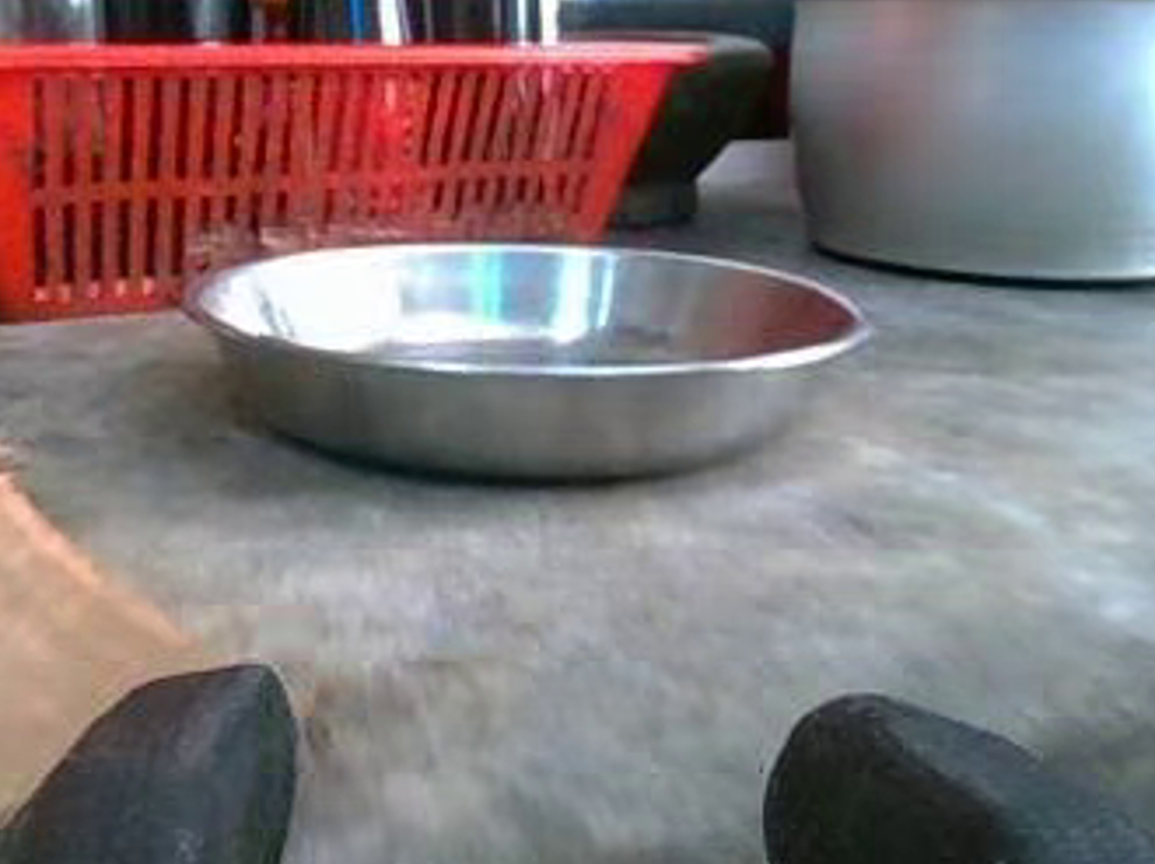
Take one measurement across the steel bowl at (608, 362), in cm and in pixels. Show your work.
Physical span ≈ 12.8 cm
Edge pixels: (225, 362), (820, 362)
Apparent span = 820 − 225 = 595 px
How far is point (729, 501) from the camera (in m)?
0.302
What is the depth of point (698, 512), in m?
0.294
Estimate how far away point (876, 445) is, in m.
0.346
